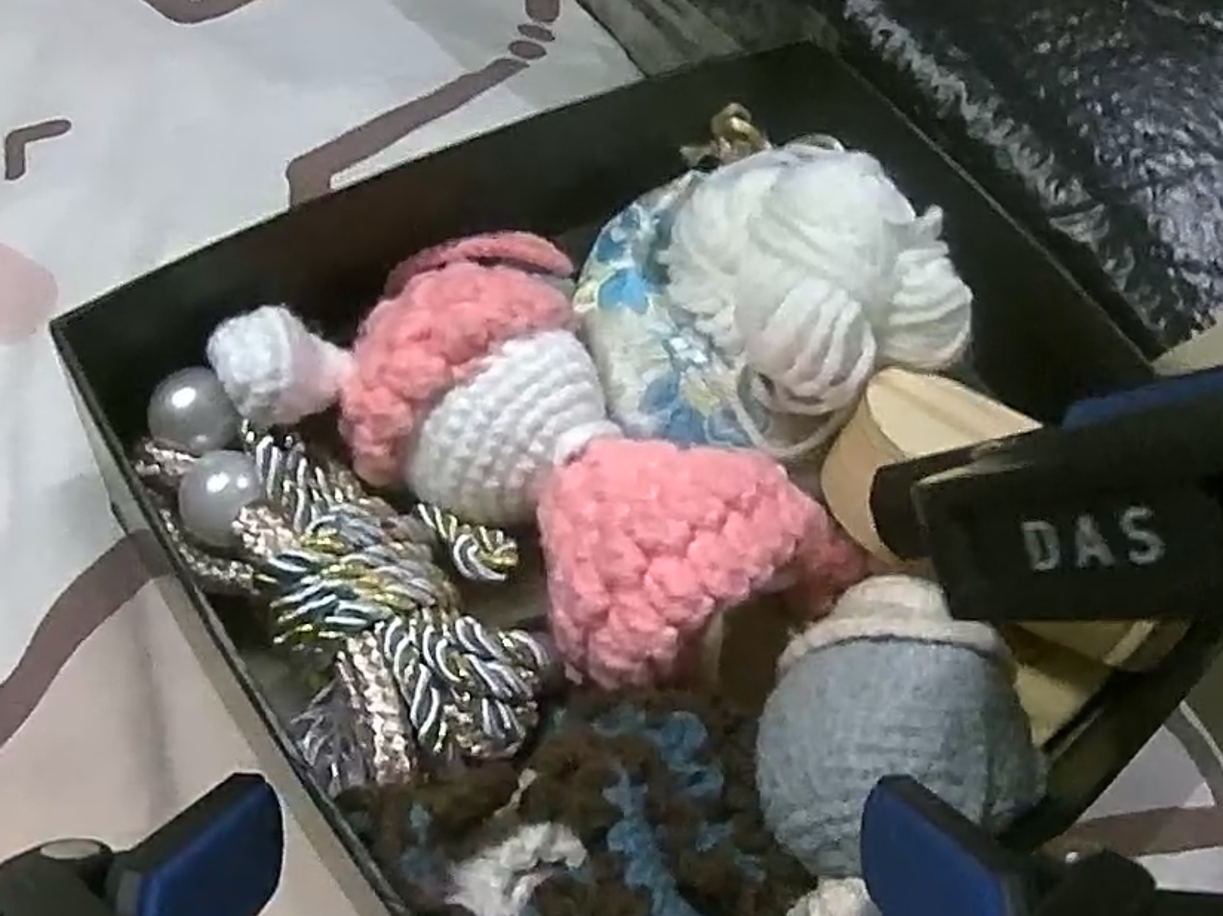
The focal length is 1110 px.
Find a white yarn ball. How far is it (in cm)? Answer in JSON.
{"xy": [273, 368], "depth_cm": 20.1}
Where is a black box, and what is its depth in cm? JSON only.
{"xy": [561, 174], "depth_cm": 24.4}
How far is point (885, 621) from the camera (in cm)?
19.1
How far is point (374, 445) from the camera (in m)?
0.217
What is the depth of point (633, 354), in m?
0.236
